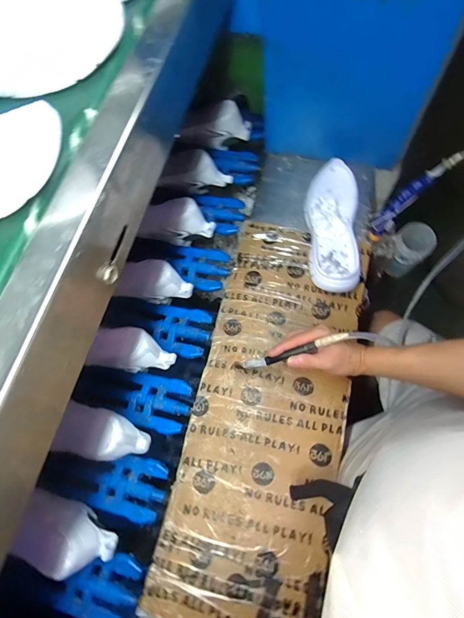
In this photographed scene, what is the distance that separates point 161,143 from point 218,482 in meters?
0.484

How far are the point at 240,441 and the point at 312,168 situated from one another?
591mm

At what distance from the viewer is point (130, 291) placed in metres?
0.650

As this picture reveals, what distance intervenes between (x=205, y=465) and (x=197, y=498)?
0.048 metres

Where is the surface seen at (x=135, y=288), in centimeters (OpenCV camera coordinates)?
(-18.2, -4.0, 65.2)

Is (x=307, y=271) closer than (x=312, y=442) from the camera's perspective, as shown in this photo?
No

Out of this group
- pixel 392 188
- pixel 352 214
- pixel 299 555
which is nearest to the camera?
pixel 299 555

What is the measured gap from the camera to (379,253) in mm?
742

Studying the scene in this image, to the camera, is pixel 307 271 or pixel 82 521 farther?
pixel 307 271

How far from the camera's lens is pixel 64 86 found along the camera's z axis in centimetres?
33.3

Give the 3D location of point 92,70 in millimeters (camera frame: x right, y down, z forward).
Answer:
(-134, -229, 329)

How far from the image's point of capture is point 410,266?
0.758 meters

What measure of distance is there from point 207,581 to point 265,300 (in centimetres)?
44.5

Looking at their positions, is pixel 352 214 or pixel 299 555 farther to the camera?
pixel 352 214

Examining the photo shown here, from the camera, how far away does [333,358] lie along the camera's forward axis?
520 mm

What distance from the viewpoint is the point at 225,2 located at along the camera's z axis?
1.501 feet

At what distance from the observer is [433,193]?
27.23 inches

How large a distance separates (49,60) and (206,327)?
0.464m

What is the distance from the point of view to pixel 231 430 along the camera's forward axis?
1.862ft

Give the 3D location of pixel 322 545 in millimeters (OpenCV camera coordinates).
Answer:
(129, 337, 492)

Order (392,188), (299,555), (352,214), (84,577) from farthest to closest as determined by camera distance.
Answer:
(392,188) > (352,214) > (84,577) > (299,555)

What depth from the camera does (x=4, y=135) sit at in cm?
28.1

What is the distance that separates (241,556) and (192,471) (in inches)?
5.33
